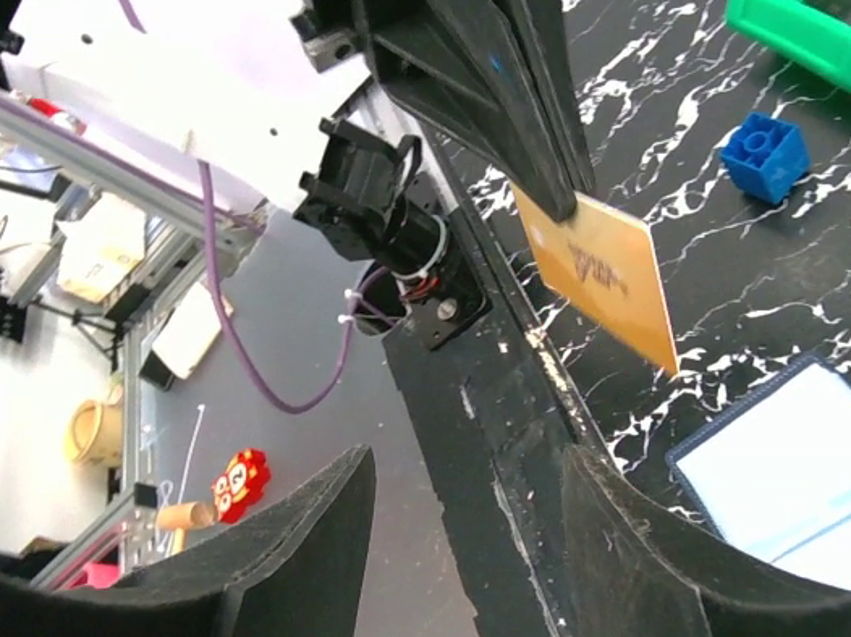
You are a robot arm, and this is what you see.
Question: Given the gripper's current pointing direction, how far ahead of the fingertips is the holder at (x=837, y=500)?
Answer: approx. 76 mm

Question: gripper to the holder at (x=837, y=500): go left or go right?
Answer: right

